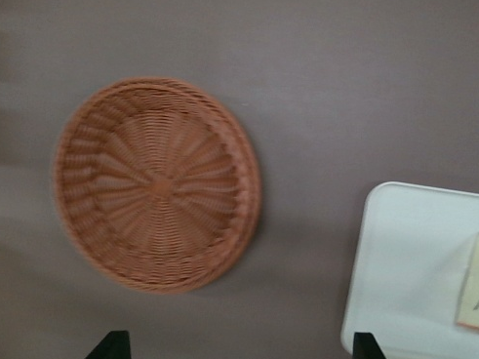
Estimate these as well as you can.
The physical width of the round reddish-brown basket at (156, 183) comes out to 289 mm.
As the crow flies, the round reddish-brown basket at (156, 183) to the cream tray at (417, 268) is 395 mm.
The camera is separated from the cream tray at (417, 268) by 541 mm.
